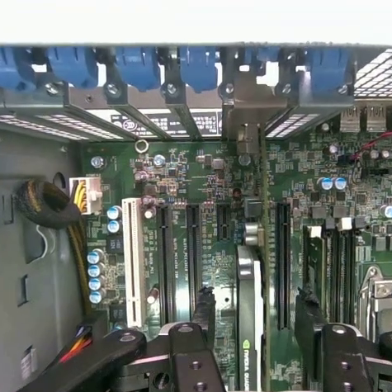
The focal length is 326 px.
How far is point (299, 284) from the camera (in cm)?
23.2
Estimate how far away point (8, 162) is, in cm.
15.4
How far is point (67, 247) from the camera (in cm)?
21.2
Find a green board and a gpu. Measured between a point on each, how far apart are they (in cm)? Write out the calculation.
Green board: at (215, 248), depth ≈ 22.8 cm
Gpu: at (249, 330), depth ≈ 16.1 cm
Gap in the image plane ≈ 3.8 cm
Depth gap = 22.8 - 16.1 = 6.7 cm
Total distance = sqrt(gap in the image plane^2 + depth gap^2) = sqrt(3.8^2 + 6.7^2) = 7.7 cm
